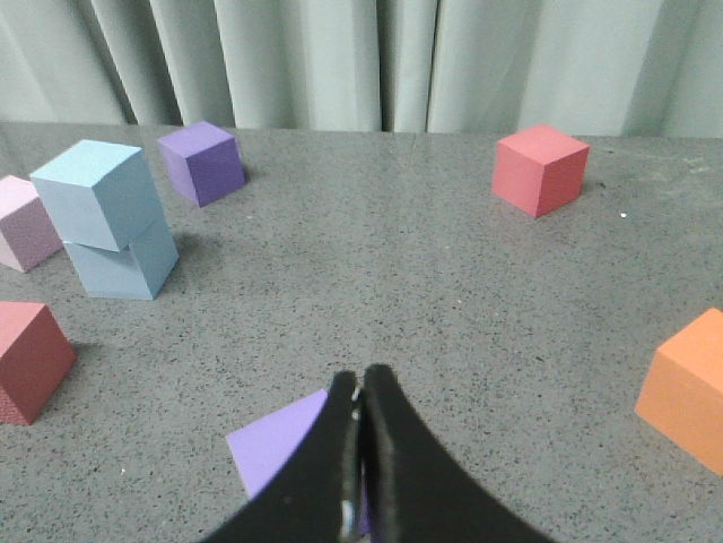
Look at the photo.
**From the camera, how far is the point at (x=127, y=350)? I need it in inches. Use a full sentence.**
The camera is separated from the point at (x=127, y=350) by 17.4 inches.

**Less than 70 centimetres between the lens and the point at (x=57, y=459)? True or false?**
true

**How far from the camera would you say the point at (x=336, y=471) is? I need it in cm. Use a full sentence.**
The point at (x=336, y=471) is at a depth of 7.7 centimetres.

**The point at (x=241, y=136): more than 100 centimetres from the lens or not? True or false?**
false

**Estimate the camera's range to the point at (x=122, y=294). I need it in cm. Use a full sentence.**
In camera coordinates, the point at (x=122, y=294) has a depth of 48.7 centimetres.

